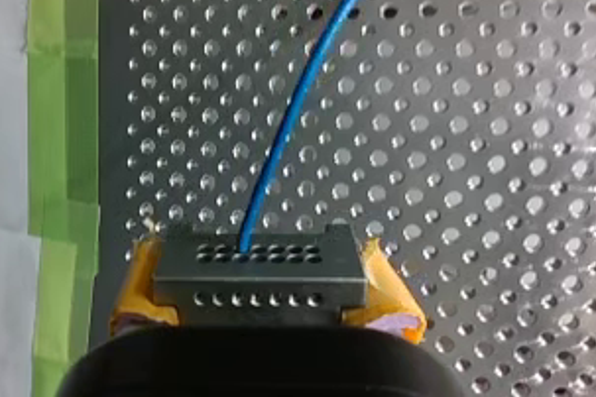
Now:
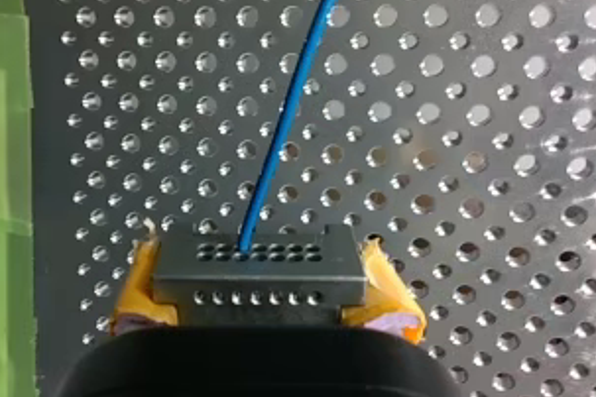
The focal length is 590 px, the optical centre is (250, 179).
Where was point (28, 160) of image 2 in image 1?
[88, 316]
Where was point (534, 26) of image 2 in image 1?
[484, 247]
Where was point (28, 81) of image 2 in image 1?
[94, 255]
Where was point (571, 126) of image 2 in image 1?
[515, 323]
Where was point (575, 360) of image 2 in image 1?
out of view
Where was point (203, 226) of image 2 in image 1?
hidden
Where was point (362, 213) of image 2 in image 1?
hidden
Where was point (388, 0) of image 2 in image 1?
[376, 219]
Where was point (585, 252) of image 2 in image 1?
out of view
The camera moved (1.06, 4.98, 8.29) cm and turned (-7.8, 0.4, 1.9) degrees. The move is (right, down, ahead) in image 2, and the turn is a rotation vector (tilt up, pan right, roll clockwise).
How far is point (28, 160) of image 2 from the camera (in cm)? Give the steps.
Match in image 1: (88, 316)
Lens distortion: small
Corrected for the turn = (88, 316) rotated by (7.8, -0.4, -1.9) degrees = (90, 239)
Parallax in y = 239 − 160 = 79 px
Pixels from centre = 239 − 179 = 60 px
Depth = (focal length × move down − pixels from centre × move ahead) / parallax = (590 × 4.98 − 60 × 8.29) / 79 = (2938.2 − 497.4) / 79 = 2440.8 / 79 = 30.9 cm
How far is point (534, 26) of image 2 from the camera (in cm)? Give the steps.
Match in image 1: (484, 247)
Lens distortion: small
Corrected for the turn = (484, 247) rotated by (7.8, -0.4, -1.9) degrees = (479, 159)
Parallax in y = 159 − 26 = 133 px
Pixels from centre = 159 − 179 = -20 px
Depth = (focal length × move down − pixels from centre × move ahead) / parallax = (590 × 4.98 − (-20) × 8.29) / 133 = (2938.2 − (-165.8)) / 133 = 3104 / 133 = 23.3 cm
